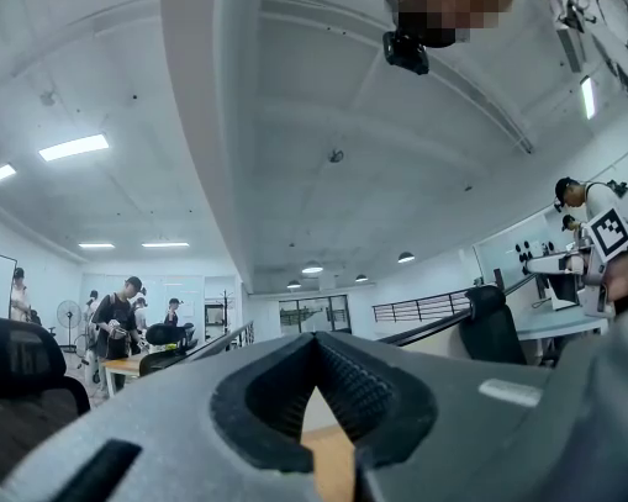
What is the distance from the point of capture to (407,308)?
6628mm

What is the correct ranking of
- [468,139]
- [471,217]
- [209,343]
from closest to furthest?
[209,343] → [468,139] → [471,217]

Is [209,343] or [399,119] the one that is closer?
[209,343]

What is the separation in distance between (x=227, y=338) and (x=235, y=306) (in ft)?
11.136

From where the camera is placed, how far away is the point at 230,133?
1.152 meters

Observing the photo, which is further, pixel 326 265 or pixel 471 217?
pixel 326 265

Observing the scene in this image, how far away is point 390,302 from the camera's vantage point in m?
7.232

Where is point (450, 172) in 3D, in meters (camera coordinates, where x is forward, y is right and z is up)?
(3.533, 3.165, 1.784)

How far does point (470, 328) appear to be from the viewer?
782 millimetres

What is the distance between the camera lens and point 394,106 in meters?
2.124

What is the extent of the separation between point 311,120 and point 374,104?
914 millimetres

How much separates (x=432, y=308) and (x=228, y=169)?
7144mm

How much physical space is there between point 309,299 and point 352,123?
6.517m

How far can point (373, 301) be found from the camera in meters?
7.892

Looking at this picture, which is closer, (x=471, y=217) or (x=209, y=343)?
(x=209, y=343)

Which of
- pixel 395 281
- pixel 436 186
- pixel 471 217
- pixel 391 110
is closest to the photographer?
pixel 391 110

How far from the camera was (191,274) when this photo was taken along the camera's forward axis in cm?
464.9

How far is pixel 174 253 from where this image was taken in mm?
4641

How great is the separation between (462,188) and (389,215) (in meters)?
2.183

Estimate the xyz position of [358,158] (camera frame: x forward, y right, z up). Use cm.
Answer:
(307.1, 80.6, 165.7)

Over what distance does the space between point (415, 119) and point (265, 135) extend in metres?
2.320

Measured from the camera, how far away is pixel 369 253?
7630 mm

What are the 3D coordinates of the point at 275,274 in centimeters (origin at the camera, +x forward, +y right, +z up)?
(738.8, -154.4, -95.7)
